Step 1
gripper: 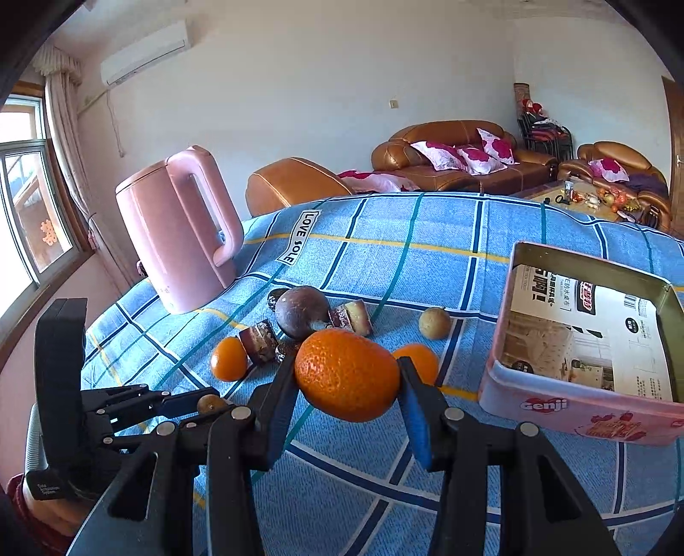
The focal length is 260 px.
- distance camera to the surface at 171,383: 21.4 cm
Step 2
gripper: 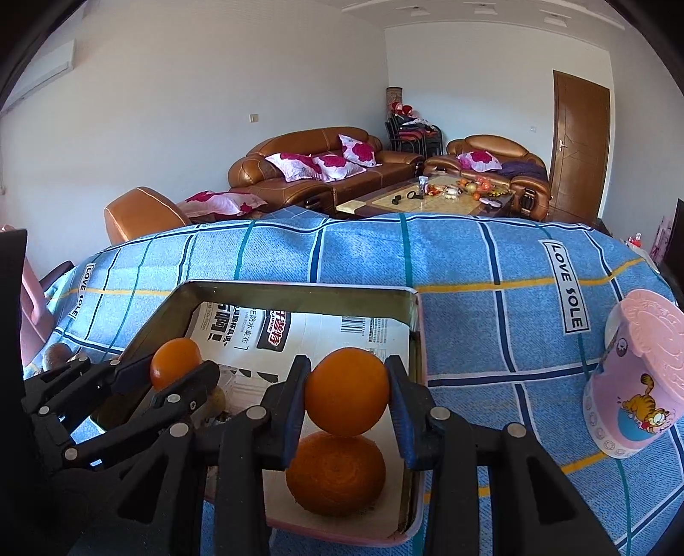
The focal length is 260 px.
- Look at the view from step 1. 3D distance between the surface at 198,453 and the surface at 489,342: 20.4 cm
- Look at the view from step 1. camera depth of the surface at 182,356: 23.8 cm
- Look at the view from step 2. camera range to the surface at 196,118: 165.8 cm
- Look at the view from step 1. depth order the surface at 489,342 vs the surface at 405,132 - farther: the surface at 405,132
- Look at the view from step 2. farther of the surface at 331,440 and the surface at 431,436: the surface at 331,440
